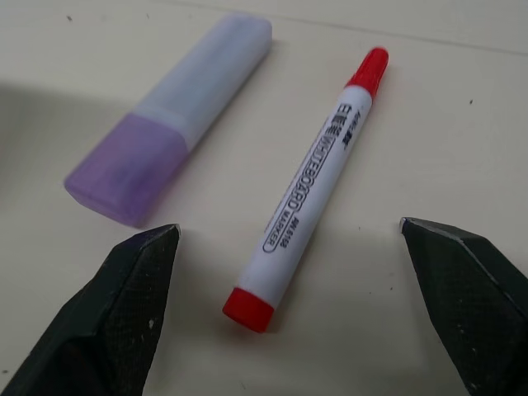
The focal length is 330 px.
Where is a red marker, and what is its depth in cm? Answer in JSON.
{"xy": [313, 169], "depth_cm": 11.2}
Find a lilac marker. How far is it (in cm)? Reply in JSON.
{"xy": [169, 115], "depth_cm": 11.8}
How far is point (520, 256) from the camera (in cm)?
11.1
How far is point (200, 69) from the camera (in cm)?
13.2
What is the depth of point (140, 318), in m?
0.071
